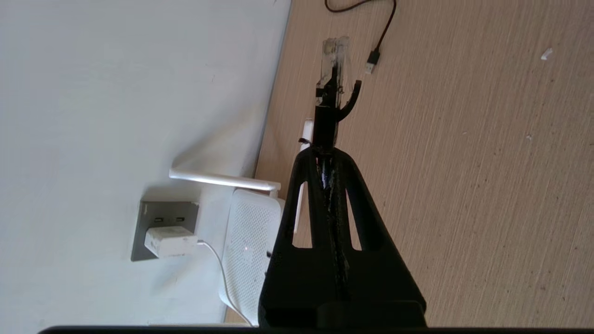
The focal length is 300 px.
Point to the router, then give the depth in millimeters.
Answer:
[248, 250], 479 millimeters

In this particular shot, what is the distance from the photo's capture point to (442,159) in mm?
337

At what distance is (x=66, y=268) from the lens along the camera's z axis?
1.215ft

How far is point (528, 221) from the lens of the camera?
28.7 centimetres

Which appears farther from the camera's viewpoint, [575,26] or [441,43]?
[441,43]

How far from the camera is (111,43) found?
0.354m

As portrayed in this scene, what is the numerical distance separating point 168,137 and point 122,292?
0.230 meters

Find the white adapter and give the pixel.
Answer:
(170, 241)

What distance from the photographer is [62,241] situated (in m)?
0.361

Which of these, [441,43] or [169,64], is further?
[169,64]

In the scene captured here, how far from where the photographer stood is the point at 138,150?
39.8cm

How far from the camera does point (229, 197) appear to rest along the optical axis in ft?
1.670

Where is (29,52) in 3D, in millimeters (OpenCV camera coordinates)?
(-283, -121, 308)

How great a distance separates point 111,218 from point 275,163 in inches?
9.68

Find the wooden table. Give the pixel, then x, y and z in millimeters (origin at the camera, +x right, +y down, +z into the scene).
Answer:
(464, 186), at (175, 18, 323)

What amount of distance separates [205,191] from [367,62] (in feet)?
1.014

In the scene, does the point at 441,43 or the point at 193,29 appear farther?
the point at 193,29

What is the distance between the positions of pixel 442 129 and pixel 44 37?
0.442 metres

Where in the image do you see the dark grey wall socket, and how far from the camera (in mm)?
(139, 231), 412 mm

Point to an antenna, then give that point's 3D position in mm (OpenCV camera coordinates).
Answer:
(218, 179), at (-122, 15, 443)

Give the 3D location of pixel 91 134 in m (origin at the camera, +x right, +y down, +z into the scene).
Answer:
(-0.254, -0.042, 0.359)

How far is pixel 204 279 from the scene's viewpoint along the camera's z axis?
0.516 meters
